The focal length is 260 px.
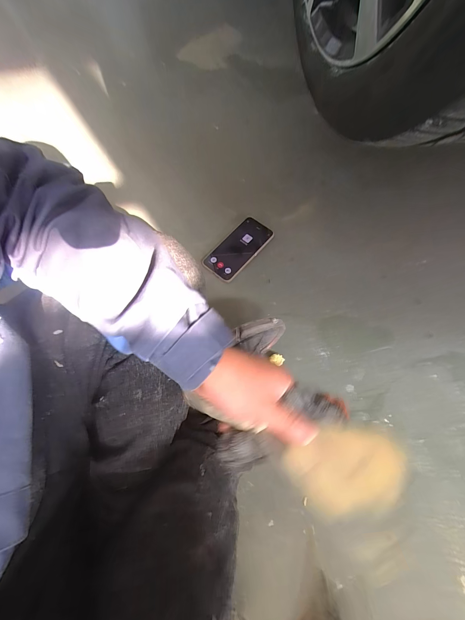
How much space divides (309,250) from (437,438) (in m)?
0.40

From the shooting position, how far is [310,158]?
0.71 metres

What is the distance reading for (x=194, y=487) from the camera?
0.31 metres

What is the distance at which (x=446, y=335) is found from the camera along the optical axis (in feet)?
1.64

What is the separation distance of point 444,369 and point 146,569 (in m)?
0.54

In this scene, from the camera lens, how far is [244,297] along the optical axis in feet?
1.75

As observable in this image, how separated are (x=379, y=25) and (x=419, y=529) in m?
0.63

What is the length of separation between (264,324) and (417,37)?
12.93 inches

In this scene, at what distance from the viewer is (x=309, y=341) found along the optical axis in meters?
0.50

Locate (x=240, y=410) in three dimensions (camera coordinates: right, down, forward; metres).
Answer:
(0.007, 0.086, 0.227)

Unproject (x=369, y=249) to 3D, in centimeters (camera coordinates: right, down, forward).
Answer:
(29.1, -12.8, 56.4)

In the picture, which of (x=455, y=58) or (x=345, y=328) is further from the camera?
(x=345, y=328)

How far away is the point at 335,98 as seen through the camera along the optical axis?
14.08 inches

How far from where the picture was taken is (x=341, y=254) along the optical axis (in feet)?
1.83

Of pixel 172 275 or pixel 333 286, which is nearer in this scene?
pixel 172 275

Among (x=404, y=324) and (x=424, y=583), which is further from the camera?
(x=404, y=324)

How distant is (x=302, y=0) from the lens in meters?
0.39

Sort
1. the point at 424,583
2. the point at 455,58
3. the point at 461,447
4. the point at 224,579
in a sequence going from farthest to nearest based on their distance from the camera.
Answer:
the point at 461,447 > the point at 424,583 > the point at 224,579 > the point at 455,58

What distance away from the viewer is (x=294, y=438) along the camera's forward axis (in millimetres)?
228

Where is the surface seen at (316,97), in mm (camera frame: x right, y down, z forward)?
(119, -302, 377)

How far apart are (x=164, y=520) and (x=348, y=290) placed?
1.567 ft

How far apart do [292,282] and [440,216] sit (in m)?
0.36

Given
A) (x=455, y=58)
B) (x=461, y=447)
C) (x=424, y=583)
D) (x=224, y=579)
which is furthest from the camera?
(x=461, y=447)
